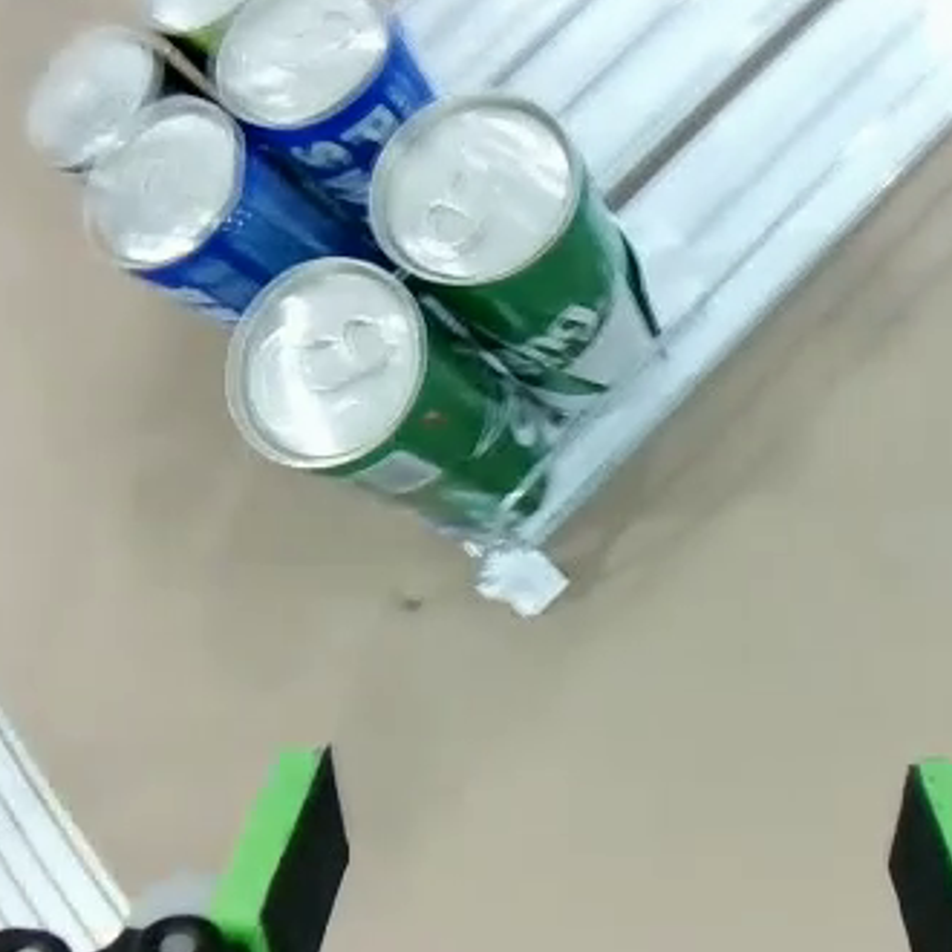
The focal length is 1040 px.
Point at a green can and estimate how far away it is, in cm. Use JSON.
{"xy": [356, 390], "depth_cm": 24.0}
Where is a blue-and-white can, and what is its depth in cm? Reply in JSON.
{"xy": [318, 73], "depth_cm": 25.5}
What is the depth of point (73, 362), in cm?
43.0
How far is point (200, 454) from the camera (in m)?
0.407
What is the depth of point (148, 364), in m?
0.420
